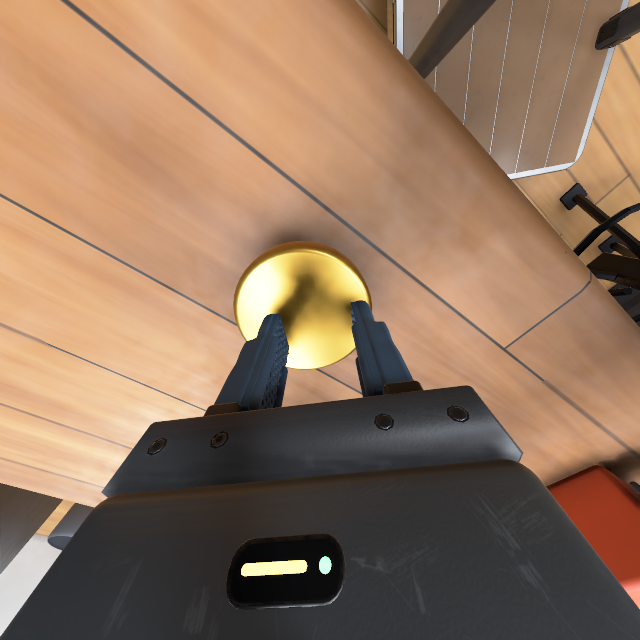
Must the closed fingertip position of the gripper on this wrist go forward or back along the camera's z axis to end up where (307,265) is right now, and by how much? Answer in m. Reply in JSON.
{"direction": "back", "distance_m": 0.019}

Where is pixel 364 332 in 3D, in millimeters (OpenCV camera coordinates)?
(22, 6, 112)

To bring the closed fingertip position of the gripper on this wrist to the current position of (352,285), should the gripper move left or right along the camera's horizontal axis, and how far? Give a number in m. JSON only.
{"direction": "right", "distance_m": 0.021}

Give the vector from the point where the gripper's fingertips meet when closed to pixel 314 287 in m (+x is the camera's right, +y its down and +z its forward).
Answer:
(-0.002, -0.024, -0.013)

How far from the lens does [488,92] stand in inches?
25.73

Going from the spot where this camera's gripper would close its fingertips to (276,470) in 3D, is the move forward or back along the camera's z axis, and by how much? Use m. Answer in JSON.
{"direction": "back", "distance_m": 0.102}

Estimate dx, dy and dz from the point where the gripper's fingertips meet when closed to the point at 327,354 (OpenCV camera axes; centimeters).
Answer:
(0.6, 2.1, 1.2)

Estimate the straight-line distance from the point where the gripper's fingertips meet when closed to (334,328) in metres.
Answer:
0.011

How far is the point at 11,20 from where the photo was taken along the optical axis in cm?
11.7

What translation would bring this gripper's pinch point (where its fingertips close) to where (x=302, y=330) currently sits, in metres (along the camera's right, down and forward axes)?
(-0.011, 0.003, 0.002)

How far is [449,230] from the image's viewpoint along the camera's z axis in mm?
164

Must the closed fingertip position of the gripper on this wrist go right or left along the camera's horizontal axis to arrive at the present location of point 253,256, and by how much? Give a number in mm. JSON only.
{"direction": "left", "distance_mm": 49}

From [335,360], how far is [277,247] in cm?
8.7

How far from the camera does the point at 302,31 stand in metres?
0.118

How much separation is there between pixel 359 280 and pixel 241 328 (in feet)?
0.275

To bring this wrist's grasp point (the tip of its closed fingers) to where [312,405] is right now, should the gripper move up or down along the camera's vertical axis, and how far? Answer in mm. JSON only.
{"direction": "down", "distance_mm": 21}

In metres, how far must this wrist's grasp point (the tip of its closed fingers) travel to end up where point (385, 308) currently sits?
0.071

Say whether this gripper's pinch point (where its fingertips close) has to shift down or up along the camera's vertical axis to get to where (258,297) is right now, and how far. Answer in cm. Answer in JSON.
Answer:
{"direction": "up", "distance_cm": 1.8}

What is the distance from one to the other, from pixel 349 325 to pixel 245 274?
2.87 inches

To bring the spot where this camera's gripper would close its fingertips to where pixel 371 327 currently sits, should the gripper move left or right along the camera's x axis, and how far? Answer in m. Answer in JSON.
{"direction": "right", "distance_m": 0.026}
